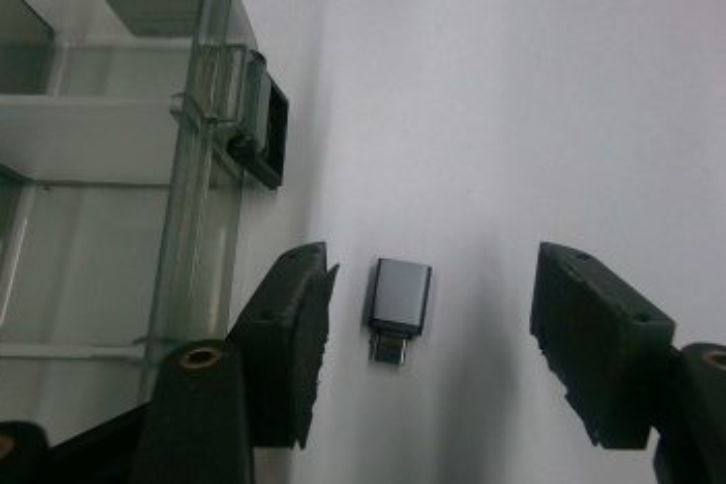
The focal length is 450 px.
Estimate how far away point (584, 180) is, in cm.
13.3
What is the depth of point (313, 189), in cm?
13.2
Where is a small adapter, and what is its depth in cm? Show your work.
Position in the image: (398, 315)
Edge pixels: (389, 363), (405, 263)
Apparent size = √((405 − 389)² + (363 − 263)²) = 101 px
Real size ≈ 2.6 cm
Distance = focal length × real size / apparent size = 450 × 2.6 / 101 = 11.6 cm
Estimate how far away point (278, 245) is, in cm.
12.7
